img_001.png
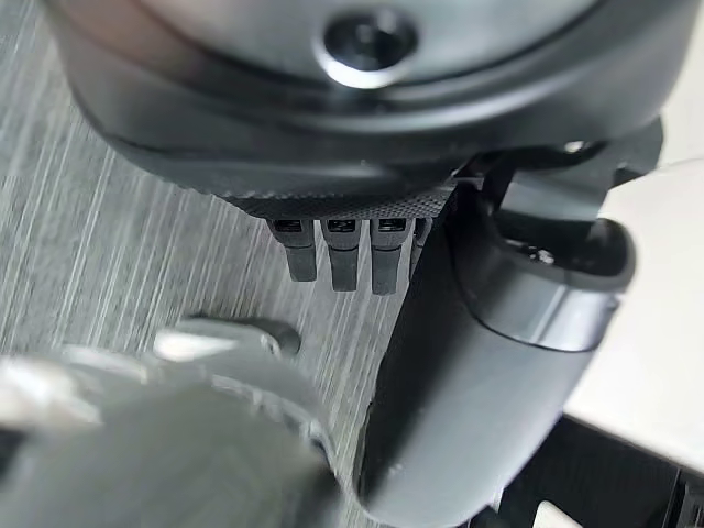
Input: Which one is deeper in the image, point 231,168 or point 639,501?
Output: Point 639,501.
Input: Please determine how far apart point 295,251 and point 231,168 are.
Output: 8.8 centimetres.
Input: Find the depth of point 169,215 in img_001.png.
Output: 48.3 centimetres.
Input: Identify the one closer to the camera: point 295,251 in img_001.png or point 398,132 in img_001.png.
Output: Point 398,132 in img_001.png.
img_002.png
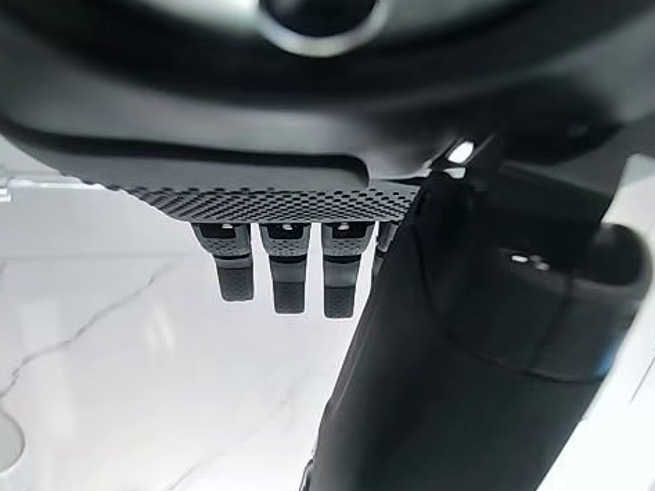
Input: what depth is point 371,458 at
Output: 6.7 centimetres.
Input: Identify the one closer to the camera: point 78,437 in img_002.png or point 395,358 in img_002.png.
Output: Point 395,358 in img_002.png.
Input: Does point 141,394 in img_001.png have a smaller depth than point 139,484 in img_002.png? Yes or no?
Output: Yes.
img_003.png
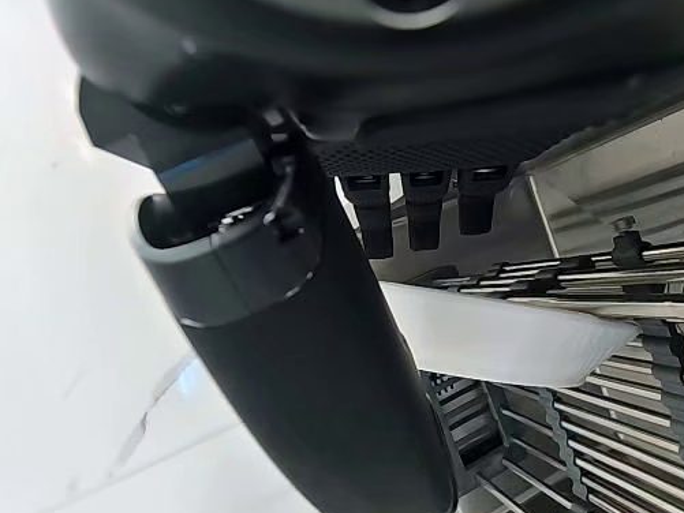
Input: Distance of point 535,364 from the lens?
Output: 14.7 centimetres.
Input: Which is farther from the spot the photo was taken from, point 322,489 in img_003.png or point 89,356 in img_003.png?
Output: Point 89,356 in img_003.png.
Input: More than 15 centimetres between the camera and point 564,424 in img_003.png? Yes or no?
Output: Yes.
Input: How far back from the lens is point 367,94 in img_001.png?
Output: 4.9 centimetres.
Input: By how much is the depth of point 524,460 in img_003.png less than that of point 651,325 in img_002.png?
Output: 90.9 centimetres.
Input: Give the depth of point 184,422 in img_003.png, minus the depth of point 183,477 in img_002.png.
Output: -49.8 centimetres.
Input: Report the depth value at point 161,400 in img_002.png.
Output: 84.9 centimetres.
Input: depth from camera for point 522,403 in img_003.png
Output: 32.1 centimetres.
